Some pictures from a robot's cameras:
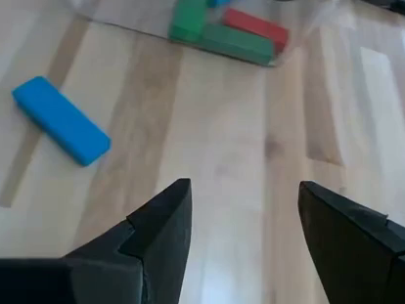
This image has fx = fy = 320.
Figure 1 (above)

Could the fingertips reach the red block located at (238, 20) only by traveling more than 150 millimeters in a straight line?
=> Yep.
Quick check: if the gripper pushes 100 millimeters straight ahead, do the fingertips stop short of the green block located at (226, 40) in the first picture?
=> Yep.
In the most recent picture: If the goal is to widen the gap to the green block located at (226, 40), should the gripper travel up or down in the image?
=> Down.
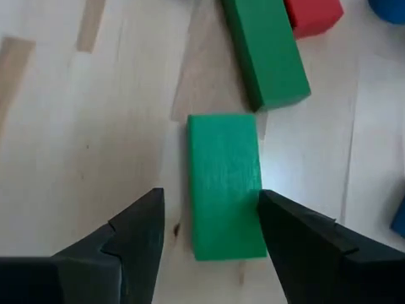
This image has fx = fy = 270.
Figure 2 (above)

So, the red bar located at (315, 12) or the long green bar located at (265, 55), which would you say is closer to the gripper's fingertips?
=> The long green bar.
